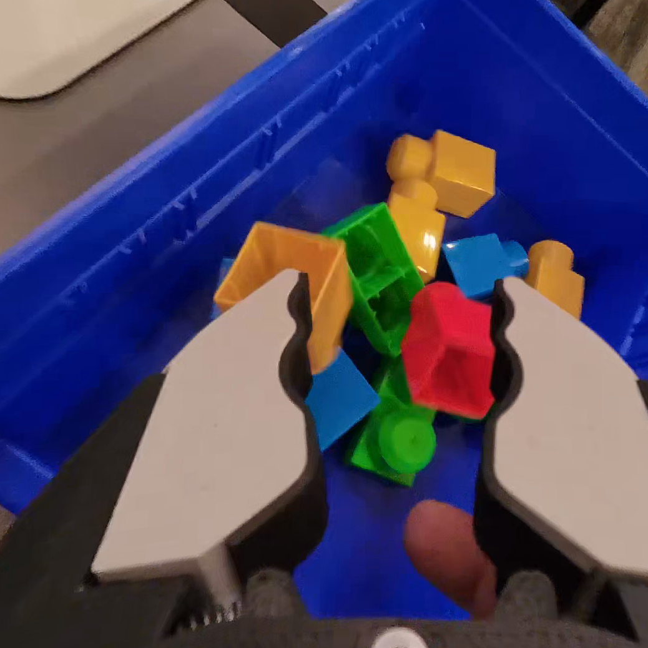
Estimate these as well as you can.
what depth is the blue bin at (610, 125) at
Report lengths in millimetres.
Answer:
243 millimetres
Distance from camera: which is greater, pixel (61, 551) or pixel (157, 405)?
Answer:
pixel (157, 405)
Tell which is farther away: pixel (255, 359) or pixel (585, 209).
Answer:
pixel (585, 209)
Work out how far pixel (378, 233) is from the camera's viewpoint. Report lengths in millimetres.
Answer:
222 millimetres
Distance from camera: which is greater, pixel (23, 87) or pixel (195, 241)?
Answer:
pixel (23, 87)
